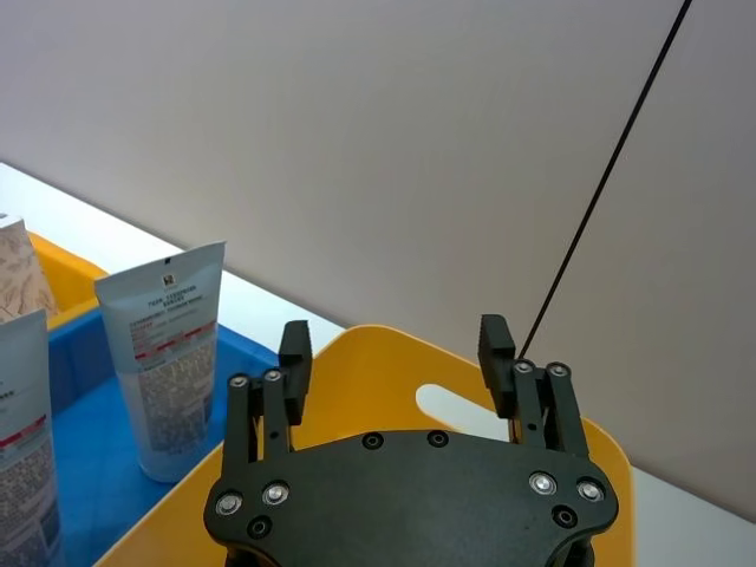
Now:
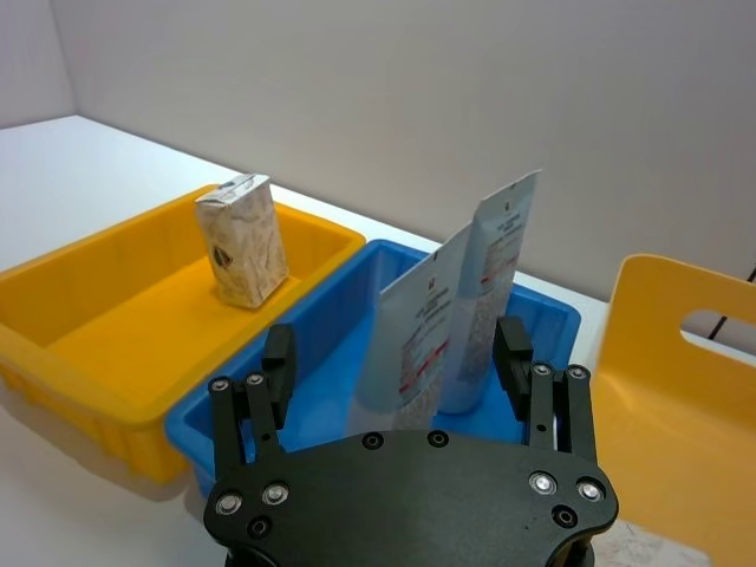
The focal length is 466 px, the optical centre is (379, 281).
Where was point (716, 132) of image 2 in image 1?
[477, 200]
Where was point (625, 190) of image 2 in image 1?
[410, 248]
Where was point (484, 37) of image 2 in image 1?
[274, 86]
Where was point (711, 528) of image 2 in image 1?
out of view
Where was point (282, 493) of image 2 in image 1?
on the gripper
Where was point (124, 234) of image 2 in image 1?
out of view
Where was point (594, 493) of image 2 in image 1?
on the gripper
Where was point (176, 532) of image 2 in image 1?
out of view
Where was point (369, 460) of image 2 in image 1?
on the gripper
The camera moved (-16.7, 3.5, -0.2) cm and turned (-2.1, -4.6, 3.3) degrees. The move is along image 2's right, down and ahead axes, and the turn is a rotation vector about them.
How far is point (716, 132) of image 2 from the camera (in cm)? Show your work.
Same point in image 1: (477, 200)
Lens distortion: small
Without the rotation = (477, 200) rotated by (2.1, 4.6, -3.3) degrees = (512, 174)
Parallax in x = 512 − 716 = -204 px
Pixels from centre = 512 − 379 = 133 px
Depth = (focal length × move right − pixels from centre × move ahead) ÷ parallax = (466 × (-16.7) − 133 × (-0.2)) ÷ (-204) = (-7782.2 − (-26.6)) ÷ (-204) = -7755.6 ÷ (-204) = 38.0 cm
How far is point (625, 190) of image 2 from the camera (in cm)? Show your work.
Same point in image 1: (410, 248)
Lens distortion: small
Without the rotation = (410, 248) rotated by (2.1, 4.6, -3.3) degrees = (446, 228)
Parallax in x = 446 − 625 = -179 px
Pixels from centre = 446 − 379 = 67 px
Depth = (focal length × move right − pixels from centre × move ahead) ÷ parallax = (466 × (-16.7) − 67 × (-0.2)) ÷ (-179) = (-7782.2 − (-13.4)) ÷ (-179) = -7768.8 ÷ (-179) = 43.4 cm
